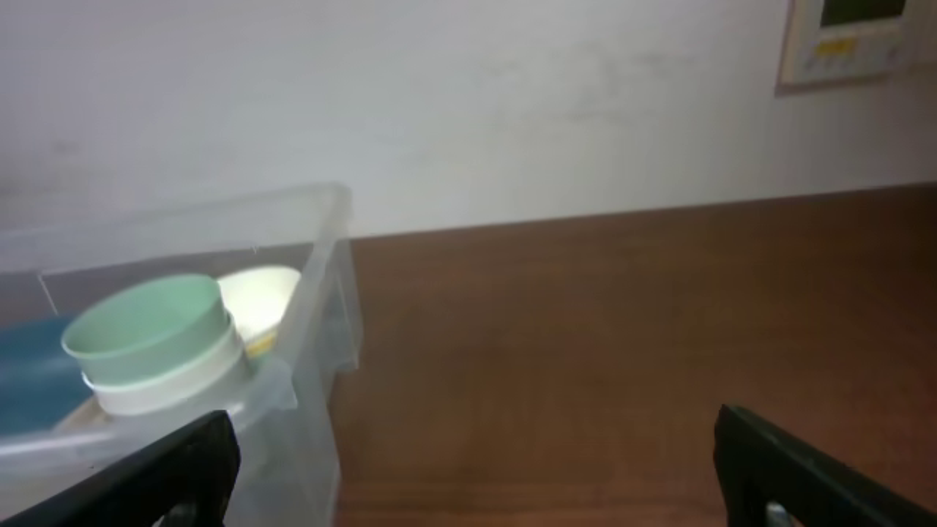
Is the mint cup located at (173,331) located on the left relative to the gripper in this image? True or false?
True.
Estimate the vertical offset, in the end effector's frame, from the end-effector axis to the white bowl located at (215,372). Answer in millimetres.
Down: 90 mm.
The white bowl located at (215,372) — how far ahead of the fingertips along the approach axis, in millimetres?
136 mm.
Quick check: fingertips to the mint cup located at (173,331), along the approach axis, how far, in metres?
0.128 m.
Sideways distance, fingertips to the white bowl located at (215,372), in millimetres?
Left: 136 mm.
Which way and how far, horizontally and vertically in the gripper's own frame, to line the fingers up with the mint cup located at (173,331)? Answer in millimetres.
Left: 147 mm, down: 59 mm.
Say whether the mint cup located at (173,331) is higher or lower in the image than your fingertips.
Higher.
